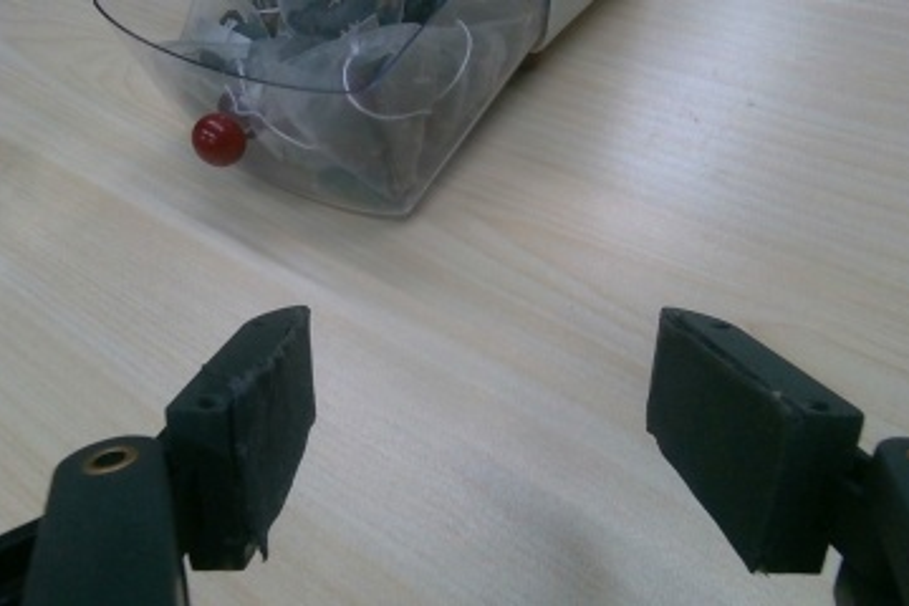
the red ball width (centimetres)	1.7
farther object (the red ball | the bin)	red ball
